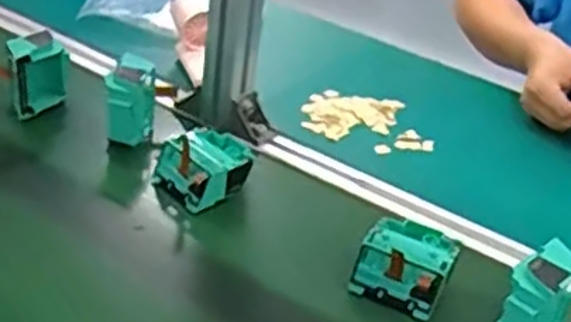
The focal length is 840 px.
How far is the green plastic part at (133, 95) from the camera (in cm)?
88.5
